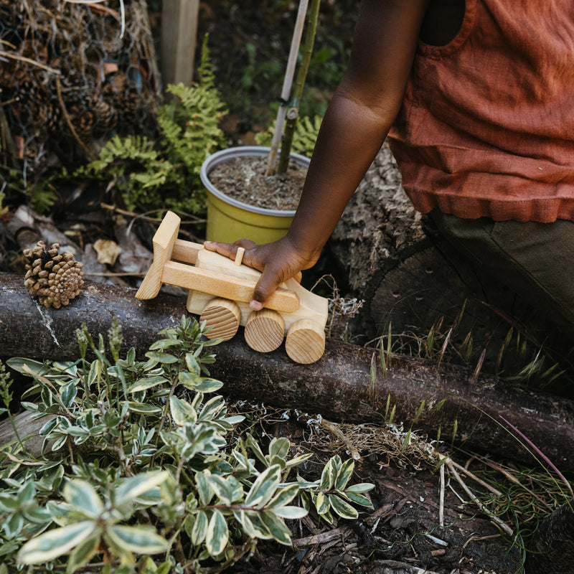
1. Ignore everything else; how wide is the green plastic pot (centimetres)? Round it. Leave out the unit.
15
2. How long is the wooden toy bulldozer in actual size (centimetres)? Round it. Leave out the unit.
20
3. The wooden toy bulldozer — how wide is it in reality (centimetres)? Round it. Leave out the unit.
8
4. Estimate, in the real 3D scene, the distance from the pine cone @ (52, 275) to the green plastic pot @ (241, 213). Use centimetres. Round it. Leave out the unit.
27
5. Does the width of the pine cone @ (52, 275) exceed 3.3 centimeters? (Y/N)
Y
